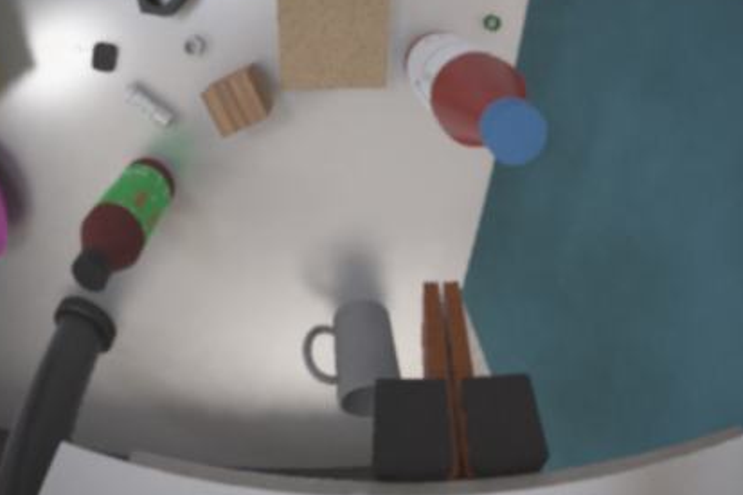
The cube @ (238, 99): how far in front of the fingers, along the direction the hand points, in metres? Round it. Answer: 0.19 metres.
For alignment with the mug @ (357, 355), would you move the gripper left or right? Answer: Left.
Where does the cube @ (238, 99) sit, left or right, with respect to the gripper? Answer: Left.
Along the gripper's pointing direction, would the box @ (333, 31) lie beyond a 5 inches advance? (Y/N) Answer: Y.
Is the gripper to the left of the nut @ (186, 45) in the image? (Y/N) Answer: N.
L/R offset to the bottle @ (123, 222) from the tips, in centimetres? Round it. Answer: Left: 21 centimetres.
